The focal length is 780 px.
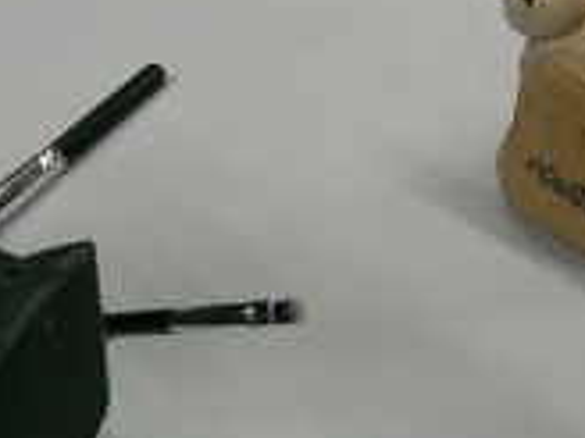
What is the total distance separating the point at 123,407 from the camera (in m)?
0.265

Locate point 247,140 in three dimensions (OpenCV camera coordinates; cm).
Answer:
(-2.0, -3.5, 35.5)

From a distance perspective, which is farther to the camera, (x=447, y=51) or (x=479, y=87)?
(x=447, y=51)

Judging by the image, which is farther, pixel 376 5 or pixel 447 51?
pixel 376 5

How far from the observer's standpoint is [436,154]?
12.95 inches

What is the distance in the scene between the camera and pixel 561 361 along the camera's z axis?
0.250 metres

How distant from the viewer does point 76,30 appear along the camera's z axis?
44.7 cm

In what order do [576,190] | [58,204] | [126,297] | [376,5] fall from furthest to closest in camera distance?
[376,5] > [58,204] > [126,297] > [576,190]

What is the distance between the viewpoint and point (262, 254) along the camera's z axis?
0.998 feet

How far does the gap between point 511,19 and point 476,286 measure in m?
0.094

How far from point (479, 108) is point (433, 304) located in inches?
4.43

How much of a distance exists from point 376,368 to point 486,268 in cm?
5.8

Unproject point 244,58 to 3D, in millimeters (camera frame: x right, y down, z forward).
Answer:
(-24, -82, 401)

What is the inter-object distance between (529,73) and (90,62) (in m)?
0.254

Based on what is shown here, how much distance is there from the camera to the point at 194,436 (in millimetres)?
253

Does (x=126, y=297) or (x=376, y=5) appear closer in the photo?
(x=126, y=297)

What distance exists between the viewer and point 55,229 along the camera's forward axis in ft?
1.091

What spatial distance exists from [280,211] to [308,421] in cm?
9.9

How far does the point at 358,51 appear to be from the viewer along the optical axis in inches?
15.39

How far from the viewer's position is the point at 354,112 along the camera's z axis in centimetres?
35.8

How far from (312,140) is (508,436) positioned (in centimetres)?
16.3

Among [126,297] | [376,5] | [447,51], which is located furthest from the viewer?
[376,5]

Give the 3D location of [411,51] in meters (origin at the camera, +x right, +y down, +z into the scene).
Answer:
(0.060, -0.083, 0.384)
